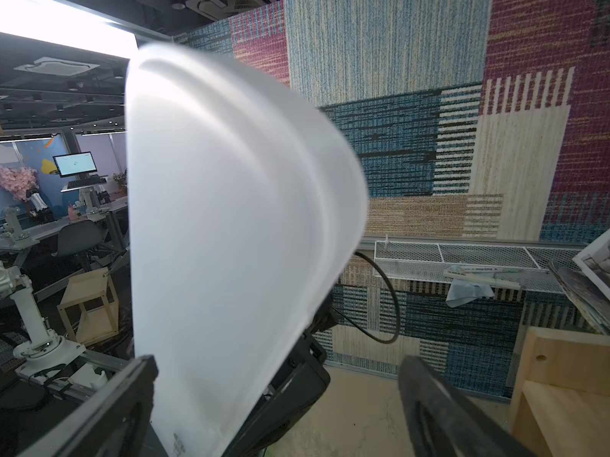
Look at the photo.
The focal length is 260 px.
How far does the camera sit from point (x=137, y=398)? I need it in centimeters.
Around 7.9 centimeters
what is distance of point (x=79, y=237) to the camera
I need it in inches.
Around 78.0 inches
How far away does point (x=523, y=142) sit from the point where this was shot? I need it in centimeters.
Around 56.8 centimeters
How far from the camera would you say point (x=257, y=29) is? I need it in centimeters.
Around 59.9 centimeters
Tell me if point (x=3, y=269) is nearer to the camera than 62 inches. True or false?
True
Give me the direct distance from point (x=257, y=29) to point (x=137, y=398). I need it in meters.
Around 0.721 meters
